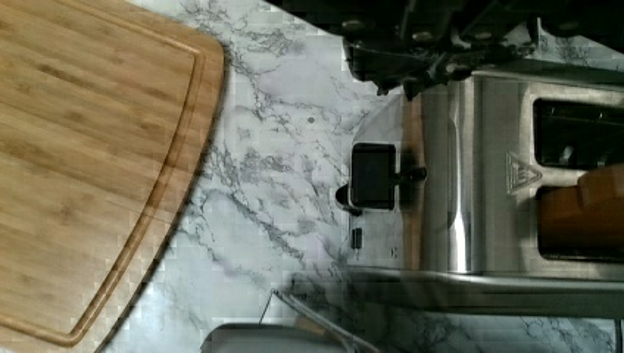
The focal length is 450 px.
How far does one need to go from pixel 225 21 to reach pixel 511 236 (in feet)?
1.048

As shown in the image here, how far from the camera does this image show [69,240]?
35.9cm

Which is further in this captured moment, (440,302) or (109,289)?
(109,289)

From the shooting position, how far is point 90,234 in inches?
14.25

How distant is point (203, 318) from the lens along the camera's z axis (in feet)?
1.248

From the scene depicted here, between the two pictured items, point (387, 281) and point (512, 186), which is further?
point (387, 281)

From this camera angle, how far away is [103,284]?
1.171 ft

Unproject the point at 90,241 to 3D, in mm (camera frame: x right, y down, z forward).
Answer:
(-181, 56, 361)

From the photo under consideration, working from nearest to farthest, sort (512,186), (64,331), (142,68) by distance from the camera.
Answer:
(512,186)
(64,331)
(142,68)

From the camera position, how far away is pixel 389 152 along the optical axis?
258mm

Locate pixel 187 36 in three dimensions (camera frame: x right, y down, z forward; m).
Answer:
(-0.116, -0.120, 0.403)

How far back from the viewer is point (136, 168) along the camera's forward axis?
1.235 feet

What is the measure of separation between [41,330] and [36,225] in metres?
0.080

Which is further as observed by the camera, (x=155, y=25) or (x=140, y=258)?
(x=155, y=25)

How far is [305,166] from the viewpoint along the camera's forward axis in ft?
1.366

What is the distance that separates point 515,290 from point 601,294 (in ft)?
0.155

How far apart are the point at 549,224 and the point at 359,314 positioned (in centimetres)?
20.8

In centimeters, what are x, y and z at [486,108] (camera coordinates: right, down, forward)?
(9.1, -3.5, 24.8)

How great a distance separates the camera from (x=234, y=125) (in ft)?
1.356

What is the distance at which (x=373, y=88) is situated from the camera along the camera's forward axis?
0.437 meters

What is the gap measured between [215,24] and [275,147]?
0.130 m

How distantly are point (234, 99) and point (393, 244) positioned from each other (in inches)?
8.67

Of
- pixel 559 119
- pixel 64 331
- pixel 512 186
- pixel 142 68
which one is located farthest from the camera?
pixel 142 68
